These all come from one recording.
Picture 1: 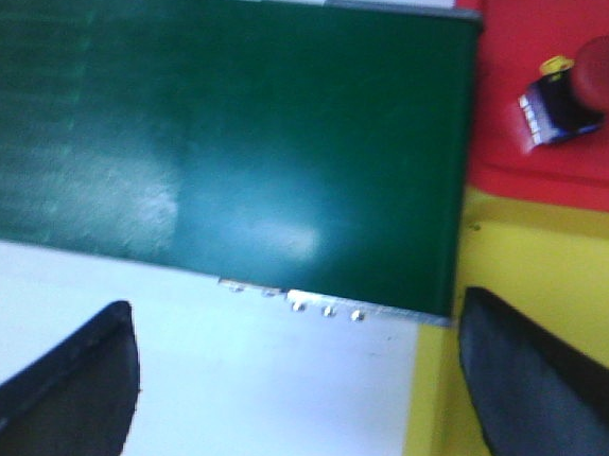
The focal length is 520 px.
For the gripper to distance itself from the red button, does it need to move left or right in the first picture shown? left
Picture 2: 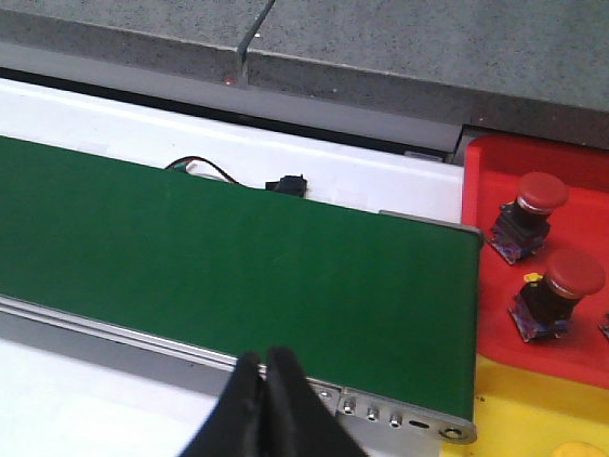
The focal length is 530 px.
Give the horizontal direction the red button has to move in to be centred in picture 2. left
